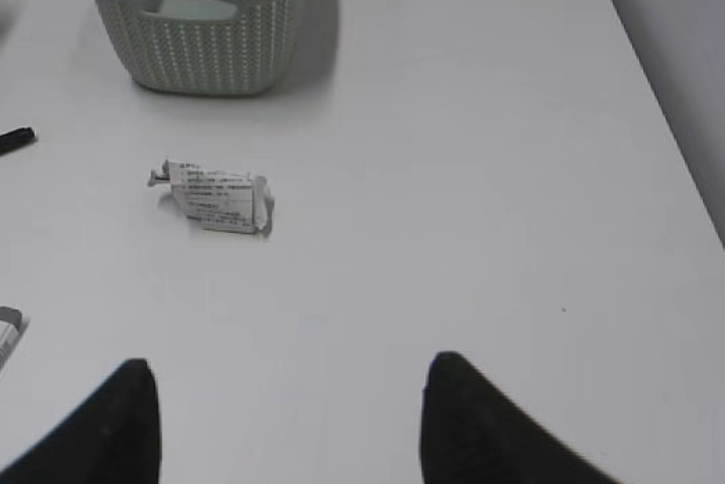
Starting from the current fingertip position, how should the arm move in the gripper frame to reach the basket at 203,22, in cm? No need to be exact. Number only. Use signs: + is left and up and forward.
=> (5, 3, 39)
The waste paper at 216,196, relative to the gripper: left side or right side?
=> left
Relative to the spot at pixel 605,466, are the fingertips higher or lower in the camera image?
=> higher
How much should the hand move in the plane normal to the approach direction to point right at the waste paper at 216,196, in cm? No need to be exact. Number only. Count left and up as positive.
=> (4, -6)
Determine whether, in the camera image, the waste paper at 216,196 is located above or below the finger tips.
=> above
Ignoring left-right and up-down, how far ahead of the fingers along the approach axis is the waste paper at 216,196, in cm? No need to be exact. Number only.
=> 31
